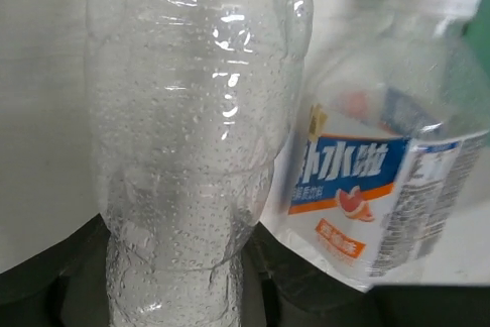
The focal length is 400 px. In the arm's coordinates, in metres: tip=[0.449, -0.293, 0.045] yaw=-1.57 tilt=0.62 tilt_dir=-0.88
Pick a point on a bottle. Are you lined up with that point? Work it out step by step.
Bottle: pixel (402, 118)
Going straight down, the gripper lands at: (177, 217)
Gap right in the image: about 0.081 m
Gap up in the image: about 0.034 m
Image right, in the arm's axes = (cos(yaw), sin(yaw)) = (cos(-1.57), sin(-1.57)) = (0.001, -1.000)
Image up, in the arm's axes = (-sin(yaw), cos(yaw)) = (1.000, 0.001)
Move = gap right * image right + gap up * image up = 0.081 * (0.001, -1.000) + 0.034 * (1.000, 0.001) = (0.034, -0.081) m
Target = tip + move = (0.449, -0.293) + (0.034, -0.081) = (0.483, -0.374) m
Distance to move = sqrt(0.034^2 + (-0.081)^2) = 0.088 m
Lined up (within 0.02 m)? 0.088 >= 0.02, so no
